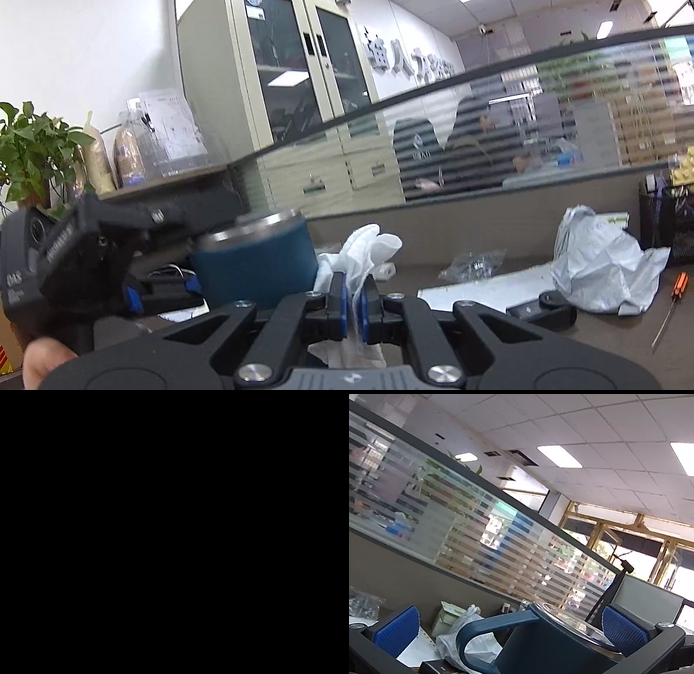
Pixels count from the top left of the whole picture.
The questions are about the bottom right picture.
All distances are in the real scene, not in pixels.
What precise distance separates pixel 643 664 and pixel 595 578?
32.21 inches

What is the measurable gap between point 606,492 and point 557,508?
1171 millimetres

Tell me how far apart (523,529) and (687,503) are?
351.2cm

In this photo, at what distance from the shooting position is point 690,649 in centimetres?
8.2

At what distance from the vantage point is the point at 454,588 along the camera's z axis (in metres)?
0.612

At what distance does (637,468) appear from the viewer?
3304 millimetres

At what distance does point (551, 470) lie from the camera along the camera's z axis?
4.912m

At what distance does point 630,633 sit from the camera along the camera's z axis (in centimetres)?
10.9

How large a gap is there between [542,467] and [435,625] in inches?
183.52

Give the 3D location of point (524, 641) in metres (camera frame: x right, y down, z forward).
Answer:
(0.002, 0.049, 0.124)

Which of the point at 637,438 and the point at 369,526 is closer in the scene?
the point at 369,526

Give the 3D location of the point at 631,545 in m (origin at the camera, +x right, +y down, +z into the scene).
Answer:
(1.952, 0.189, 4.817)

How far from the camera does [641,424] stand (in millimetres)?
2439

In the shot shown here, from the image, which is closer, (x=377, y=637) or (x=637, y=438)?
(x=377, y=637)

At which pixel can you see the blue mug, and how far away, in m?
[551, 654], 0.117 m

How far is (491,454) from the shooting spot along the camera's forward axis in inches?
205.84

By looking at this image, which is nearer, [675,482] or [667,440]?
[667,440]

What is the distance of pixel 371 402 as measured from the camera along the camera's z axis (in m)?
3.897
